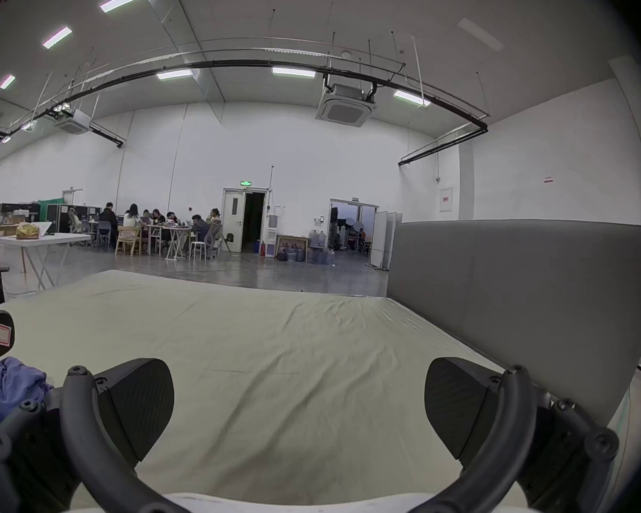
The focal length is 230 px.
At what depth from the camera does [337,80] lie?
508.6 cm

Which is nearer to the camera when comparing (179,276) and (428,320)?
(428,320)

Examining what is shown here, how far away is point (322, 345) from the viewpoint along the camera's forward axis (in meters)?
0.722

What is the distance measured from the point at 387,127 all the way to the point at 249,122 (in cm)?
509.5

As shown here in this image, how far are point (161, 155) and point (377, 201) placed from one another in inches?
316.81

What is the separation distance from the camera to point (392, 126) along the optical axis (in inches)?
299.39

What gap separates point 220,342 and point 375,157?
8.370 metres

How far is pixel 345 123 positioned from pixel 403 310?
175.98 inches

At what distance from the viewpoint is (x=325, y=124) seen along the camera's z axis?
7179mm

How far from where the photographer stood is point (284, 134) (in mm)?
6987

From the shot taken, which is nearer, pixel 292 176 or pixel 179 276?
pixel 179 276

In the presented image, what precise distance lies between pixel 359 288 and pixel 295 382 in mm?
4127

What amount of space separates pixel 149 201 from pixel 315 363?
28.149ft

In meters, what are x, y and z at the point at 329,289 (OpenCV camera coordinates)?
(0.168, 0.614, 4.219)

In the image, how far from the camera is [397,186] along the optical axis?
7949 millimetres

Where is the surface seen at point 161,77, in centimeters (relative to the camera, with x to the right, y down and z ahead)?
(-445.8, -526.6, 402.2)

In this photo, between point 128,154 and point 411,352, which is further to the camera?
point 128,154

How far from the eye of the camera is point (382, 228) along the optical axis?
23.566 ft

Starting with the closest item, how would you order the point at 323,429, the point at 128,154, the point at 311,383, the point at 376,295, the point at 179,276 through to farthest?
the point at 323,429 → the point at 311,383 → the point at 179,276 → the point at 376,295 → the point at 128,154

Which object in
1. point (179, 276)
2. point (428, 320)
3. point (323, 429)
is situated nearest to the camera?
point (323, 429)

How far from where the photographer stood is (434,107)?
227.36 inches

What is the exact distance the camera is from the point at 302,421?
14.72 inches

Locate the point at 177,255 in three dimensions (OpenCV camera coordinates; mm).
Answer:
(-3571, -32, 4895)
